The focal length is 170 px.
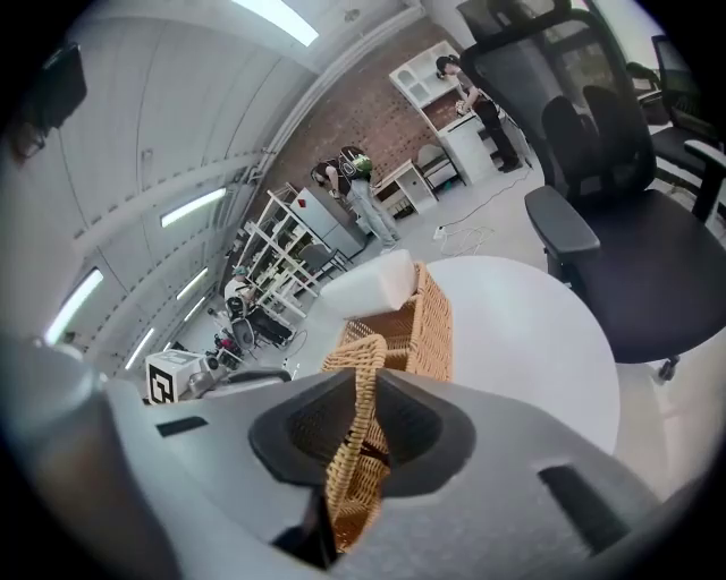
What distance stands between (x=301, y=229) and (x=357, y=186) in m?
1.685

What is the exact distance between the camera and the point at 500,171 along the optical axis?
159.2 cm

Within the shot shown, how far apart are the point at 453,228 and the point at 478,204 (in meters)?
0.421

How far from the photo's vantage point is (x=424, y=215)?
2.268 m

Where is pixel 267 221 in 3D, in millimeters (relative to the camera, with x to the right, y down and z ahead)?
(-2170, -1435, 3387)

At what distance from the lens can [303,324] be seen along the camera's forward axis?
273.9cm

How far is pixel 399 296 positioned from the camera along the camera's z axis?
0.611 ft

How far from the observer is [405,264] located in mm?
216

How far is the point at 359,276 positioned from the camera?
18.6 cm

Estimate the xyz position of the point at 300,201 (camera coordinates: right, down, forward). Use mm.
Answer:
(-1097, -1445, 2642)

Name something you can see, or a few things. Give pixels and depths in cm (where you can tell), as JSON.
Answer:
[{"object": "black office chair", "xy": [601, 170]}, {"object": "white block", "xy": [369, 283], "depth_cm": 17.9}]

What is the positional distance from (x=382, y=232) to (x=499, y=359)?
2125 millimetres

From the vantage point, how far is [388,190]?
107.03 inches

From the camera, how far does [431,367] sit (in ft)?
0.525

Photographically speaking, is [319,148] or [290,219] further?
[290,219]

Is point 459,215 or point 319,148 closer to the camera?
point 459,215

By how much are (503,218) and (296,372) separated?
265.7 centimetres

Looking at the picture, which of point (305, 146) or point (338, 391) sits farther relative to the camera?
point (305, 146)
